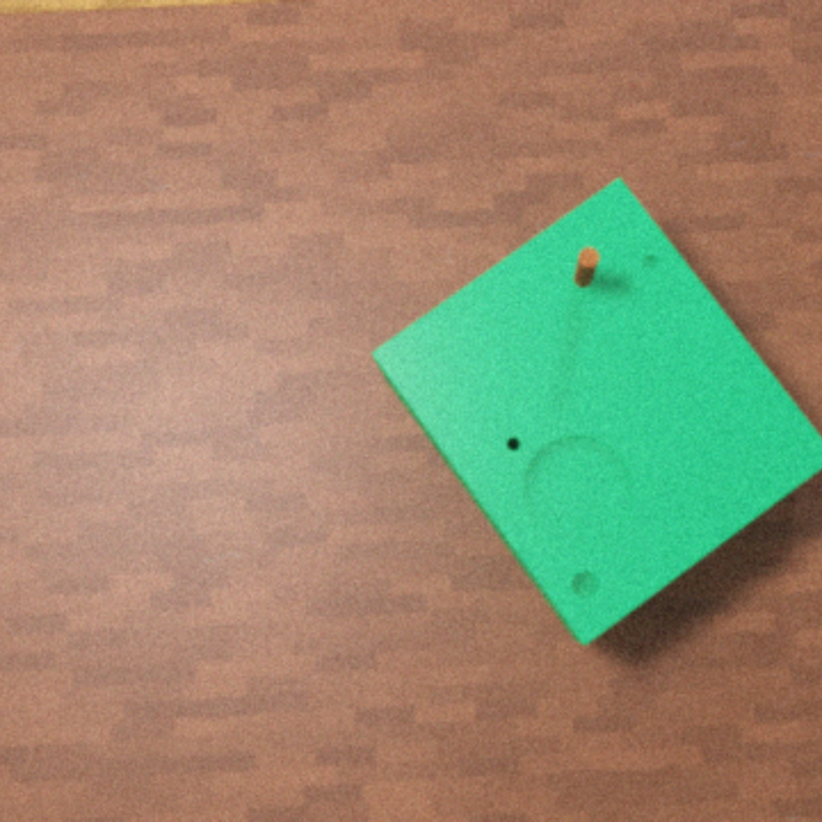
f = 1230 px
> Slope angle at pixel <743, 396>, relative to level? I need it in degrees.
0
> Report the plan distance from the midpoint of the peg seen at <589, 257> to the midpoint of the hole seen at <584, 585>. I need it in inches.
5.7
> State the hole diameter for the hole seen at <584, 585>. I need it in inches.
0.5
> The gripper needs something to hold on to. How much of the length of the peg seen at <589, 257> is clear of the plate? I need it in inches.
1.5
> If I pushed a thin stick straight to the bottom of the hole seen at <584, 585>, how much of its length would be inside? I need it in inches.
0.2
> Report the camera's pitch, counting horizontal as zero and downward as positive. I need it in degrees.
81
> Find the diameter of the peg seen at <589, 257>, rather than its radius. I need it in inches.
0.4
